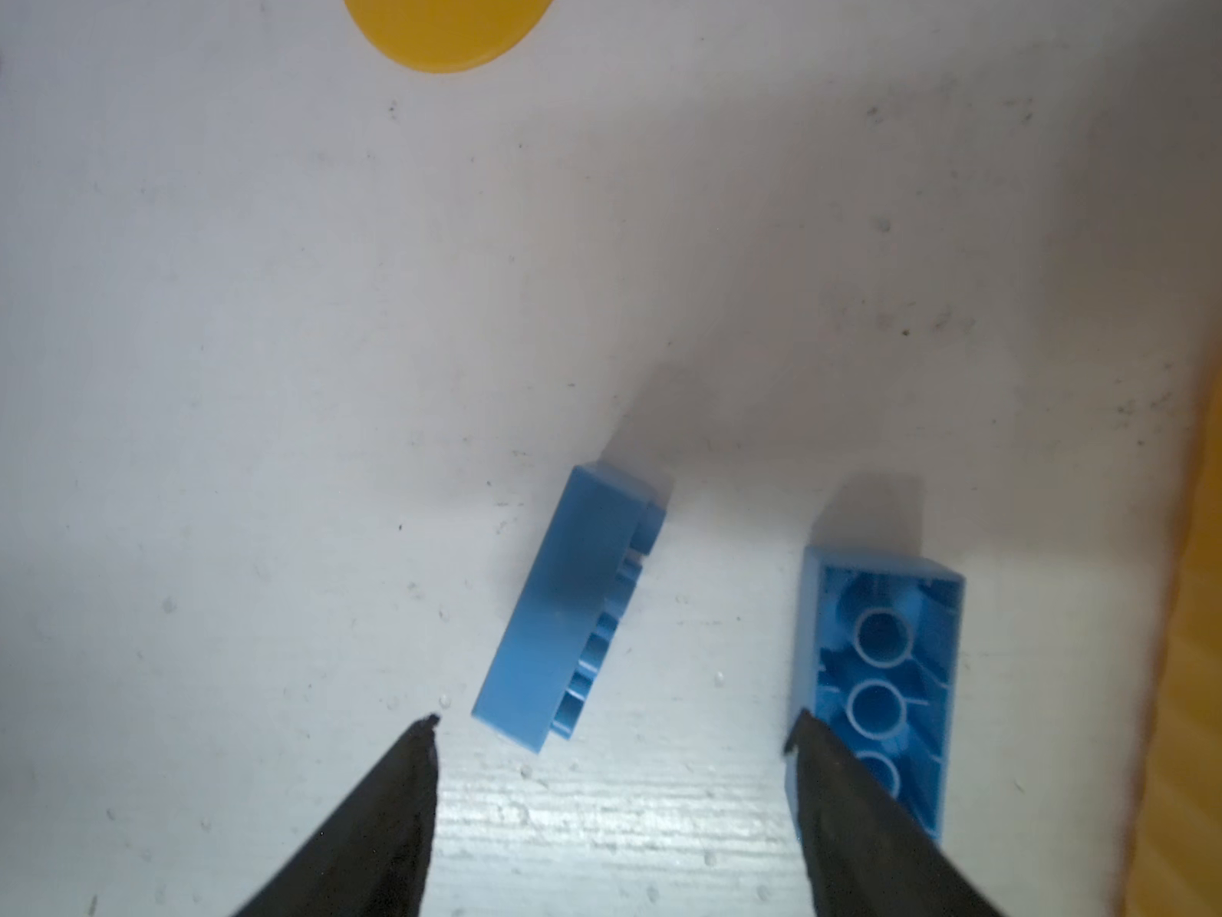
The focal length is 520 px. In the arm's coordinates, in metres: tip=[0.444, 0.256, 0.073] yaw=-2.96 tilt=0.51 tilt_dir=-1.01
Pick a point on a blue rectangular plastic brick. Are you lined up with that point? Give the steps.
Blue rectangular plastic brick: at (608, 513)
Going straight down, the gripper lands at: (653, 634)
Offset right in the picture: about -0.005 m
Offset up in the picture: about 0.037 m
Picture right, in the arm's axes = (cos(yaw), sin(yaw)) = (cos(-2.96), sin(-2.96)) = (-0.984, -0.181)
Picture up, in the arm's axes = (-sin(yaw), cos(yaw)) = (0.181, -0.984)
Move = offset right * picture right + offset up * picture up = -0.005 * (-0.984, -0.181) + 0.037 * (0.181, -0.984) = (0.012, -0.036) m
New position = tip + move = (0.444, 0.256) + (0.012, -0.036) = (0.456, 0.220) m
Distance to move = sqrt(0.012^2 + (-0.036)^2) = 0.038 m
Lined up (within 0.02 m)? 0.038 >= 0.02, so no
